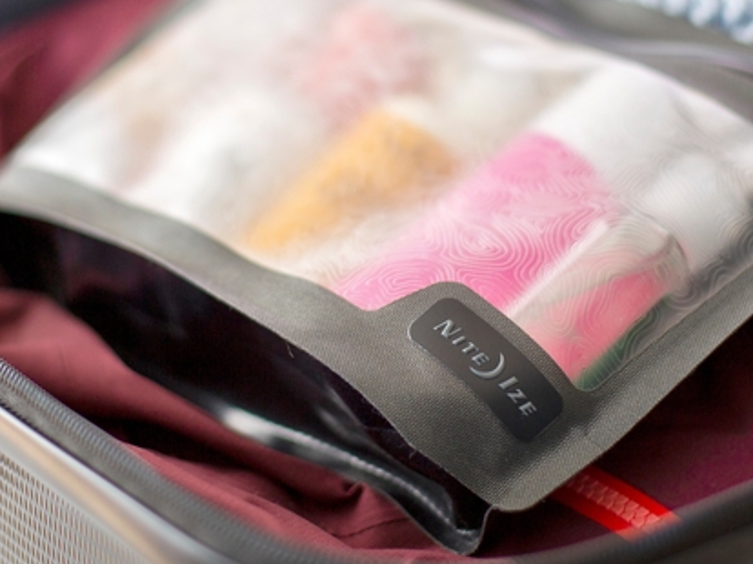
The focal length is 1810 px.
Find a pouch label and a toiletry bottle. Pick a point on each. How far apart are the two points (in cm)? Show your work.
Pouch label: pixel (488, 366), depth ≈ 41.0 cm
Toiletry bottle: pixel (533, 193), depth ≈ 44.3 cm
Gap across the image ≈ 4.0 cm
Depth gap = 44.3 - 41.0 = 3.3 cm
Total distance = sqrt(gap across the image^2 + depth gap^2) = sqrt(4.0^2 + 3.3^2) = 5.2 cm
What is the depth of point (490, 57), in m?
0.50
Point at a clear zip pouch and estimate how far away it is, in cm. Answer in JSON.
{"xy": [442, 210], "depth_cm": 45.0}
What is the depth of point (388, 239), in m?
0.45
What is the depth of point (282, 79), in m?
0.51
